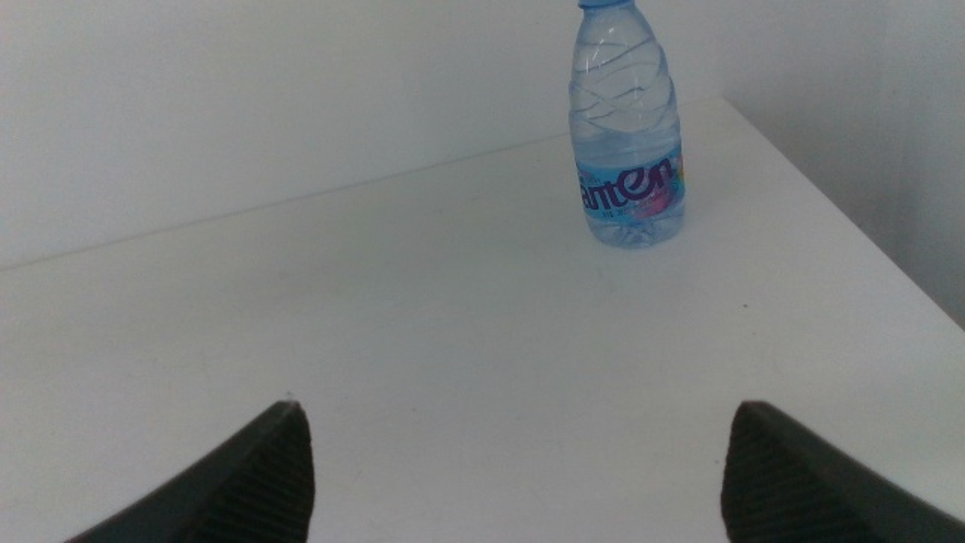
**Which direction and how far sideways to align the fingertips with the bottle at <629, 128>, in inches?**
right: 3.1 in

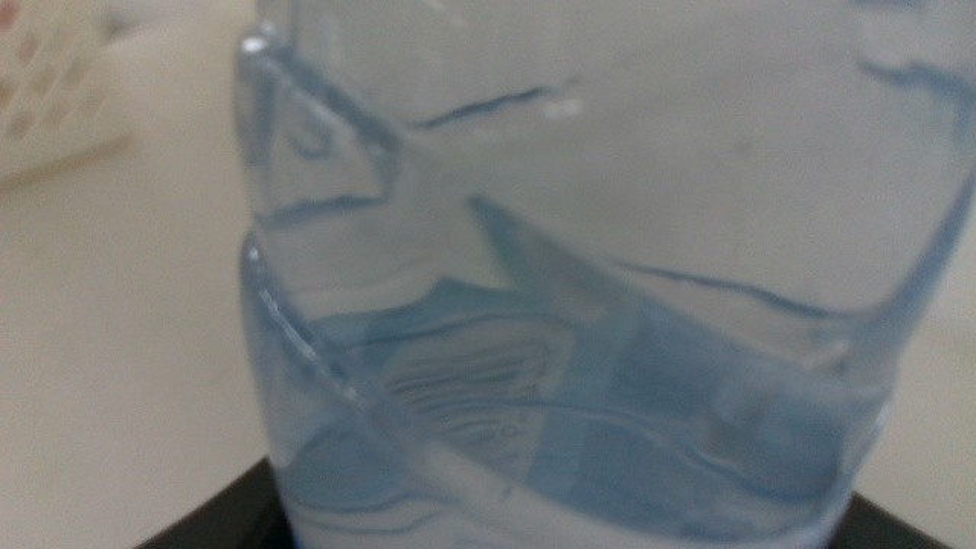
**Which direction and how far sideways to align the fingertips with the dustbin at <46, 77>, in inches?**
left: 7.8 in

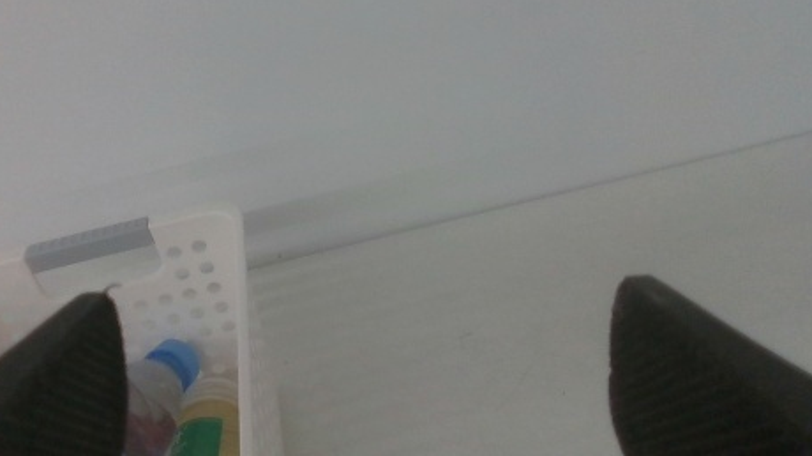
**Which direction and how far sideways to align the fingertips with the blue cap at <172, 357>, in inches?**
left: 4.2 in

